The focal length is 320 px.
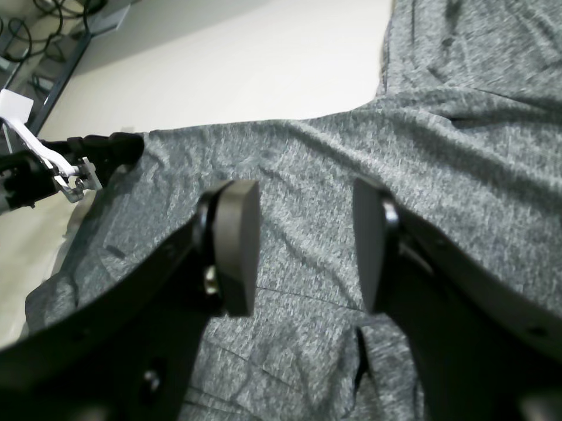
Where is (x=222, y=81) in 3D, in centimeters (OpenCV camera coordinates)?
(-7.1, -15.8, 39.9)

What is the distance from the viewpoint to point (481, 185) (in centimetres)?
19.3

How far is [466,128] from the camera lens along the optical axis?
214mm

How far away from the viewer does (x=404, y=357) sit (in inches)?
7.20

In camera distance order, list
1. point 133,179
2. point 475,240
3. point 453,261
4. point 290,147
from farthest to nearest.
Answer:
point 133,179, point 290,147, point 475,240, point 453,261

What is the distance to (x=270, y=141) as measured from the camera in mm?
315

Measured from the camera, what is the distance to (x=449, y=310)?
0.214 feet

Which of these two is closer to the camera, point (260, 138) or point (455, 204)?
point (455, 204)

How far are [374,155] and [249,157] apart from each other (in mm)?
131

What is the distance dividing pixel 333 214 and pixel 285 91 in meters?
0.15

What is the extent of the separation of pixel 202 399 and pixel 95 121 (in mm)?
488

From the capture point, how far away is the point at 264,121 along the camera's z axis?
326 millimetres

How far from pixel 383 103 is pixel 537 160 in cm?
11.8

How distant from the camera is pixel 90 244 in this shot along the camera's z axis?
1.329 ft

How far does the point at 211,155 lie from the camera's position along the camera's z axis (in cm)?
35.7

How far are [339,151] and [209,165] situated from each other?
0.15m

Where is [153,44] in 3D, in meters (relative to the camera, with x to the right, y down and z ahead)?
(-0.208, -0.274, 0.542)

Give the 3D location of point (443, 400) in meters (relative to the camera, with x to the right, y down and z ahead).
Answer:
(0.037, 0.043, 0.070)

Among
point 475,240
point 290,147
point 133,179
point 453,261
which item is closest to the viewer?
point 453,261

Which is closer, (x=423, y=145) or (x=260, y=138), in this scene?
(x=423, y=145)

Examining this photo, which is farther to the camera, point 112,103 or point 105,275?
point 112,103

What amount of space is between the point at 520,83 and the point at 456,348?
22.2cm

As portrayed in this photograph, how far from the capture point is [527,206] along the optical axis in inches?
6.85
